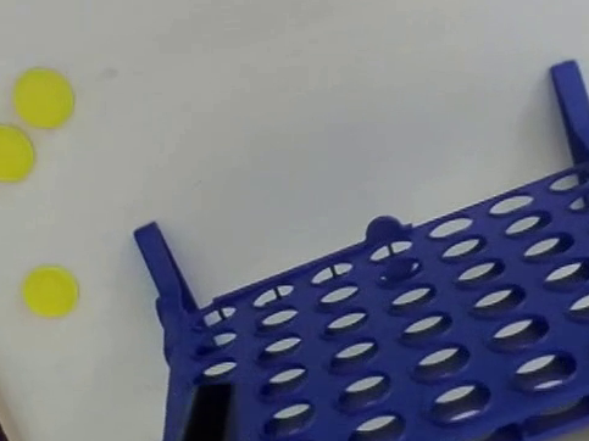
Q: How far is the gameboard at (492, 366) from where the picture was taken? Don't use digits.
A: thirty-six centimetres
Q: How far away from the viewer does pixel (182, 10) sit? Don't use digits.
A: fifty-one centimetres
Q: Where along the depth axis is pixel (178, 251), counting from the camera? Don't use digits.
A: fifty-five centimetres
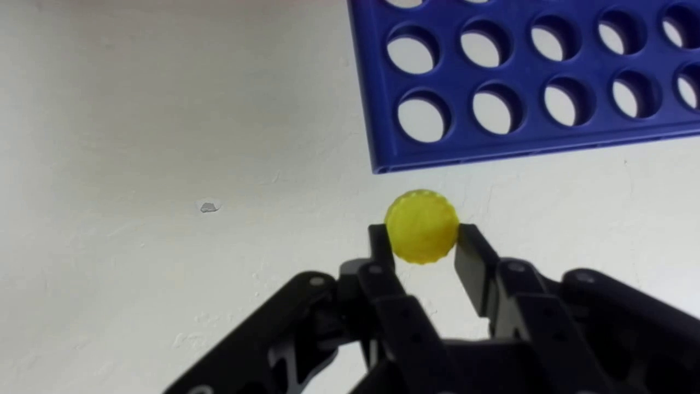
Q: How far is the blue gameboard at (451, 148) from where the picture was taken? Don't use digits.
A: eighteen centimetres
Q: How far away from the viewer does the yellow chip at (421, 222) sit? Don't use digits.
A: seventeen centimetres
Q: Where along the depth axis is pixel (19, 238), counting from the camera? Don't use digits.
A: thirty-two centimetres
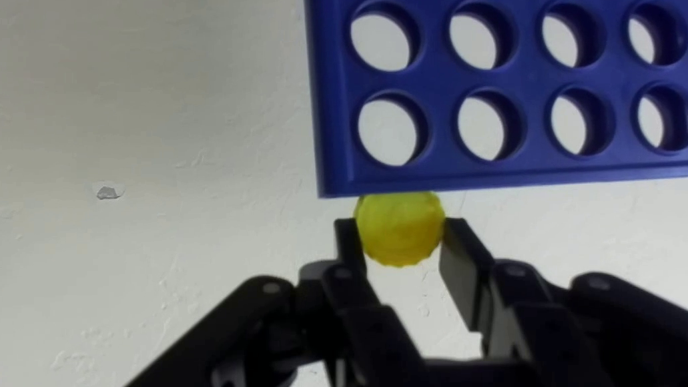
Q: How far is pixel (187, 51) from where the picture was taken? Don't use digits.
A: thirty-five centimetres
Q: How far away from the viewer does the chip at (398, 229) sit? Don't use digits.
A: seventeen centimetres
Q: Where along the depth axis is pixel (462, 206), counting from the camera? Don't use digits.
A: forty-two centimetres
